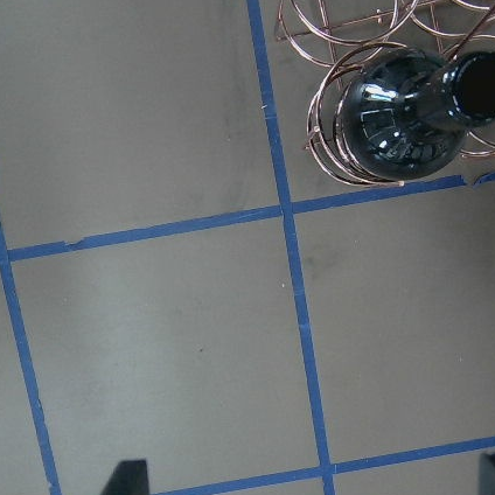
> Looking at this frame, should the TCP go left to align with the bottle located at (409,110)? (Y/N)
N
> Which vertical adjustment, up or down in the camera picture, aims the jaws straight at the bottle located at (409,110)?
Up
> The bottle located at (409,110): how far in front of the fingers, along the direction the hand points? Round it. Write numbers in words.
Five inches
